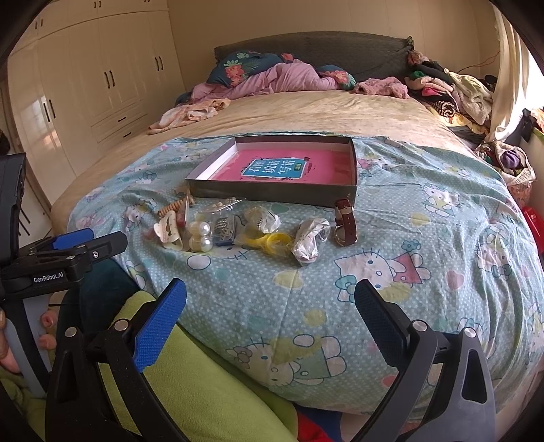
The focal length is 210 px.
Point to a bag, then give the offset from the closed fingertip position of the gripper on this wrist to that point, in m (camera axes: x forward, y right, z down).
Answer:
[270, 242], offset (0.150, -0.001, -0.011)

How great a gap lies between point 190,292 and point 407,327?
25.2 cm

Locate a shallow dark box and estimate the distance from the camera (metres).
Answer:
(272, 195), 0.330 metres

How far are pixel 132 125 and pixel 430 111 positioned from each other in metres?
2.941

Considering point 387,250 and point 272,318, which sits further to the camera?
point 387,250

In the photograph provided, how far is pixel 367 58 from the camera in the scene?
135.0 centimetres

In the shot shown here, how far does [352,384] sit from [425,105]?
174.1cm

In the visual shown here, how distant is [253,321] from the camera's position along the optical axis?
0.708 ft

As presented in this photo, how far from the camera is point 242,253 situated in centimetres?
27.7

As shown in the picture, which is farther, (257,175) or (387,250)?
(257,175)

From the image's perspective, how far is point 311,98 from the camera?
42.49 inches

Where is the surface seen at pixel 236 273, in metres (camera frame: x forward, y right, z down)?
(0.254, -0.043, 0.063)

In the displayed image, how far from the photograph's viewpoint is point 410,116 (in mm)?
719

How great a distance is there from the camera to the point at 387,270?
222 millimetres

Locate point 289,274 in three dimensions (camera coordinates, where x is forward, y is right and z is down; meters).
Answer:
(0.243, 0.023, 0.060)

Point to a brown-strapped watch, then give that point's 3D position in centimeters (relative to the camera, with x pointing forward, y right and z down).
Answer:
(344, 223), at (22.6, 8.4, 0.0)

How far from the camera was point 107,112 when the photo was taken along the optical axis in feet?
4.868

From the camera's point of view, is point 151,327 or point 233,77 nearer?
point 151,327

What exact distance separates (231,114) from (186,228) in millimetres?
881

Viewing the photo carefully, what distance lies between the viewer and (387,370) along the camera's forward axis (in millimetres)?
150
